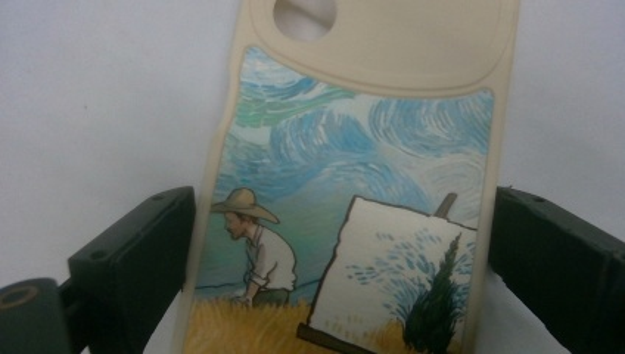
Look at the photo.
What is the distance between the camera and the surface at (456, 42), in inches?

3.4in or so.

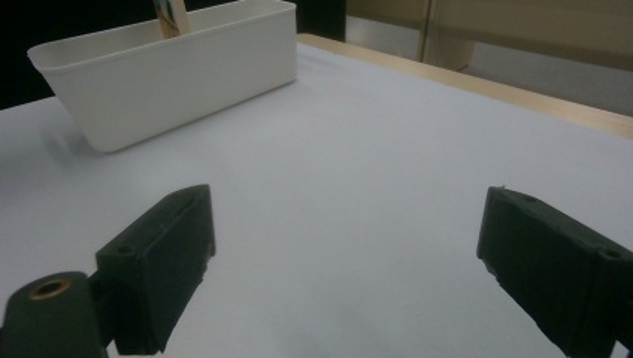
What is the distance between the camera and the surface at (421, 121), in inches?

13.9in or so.

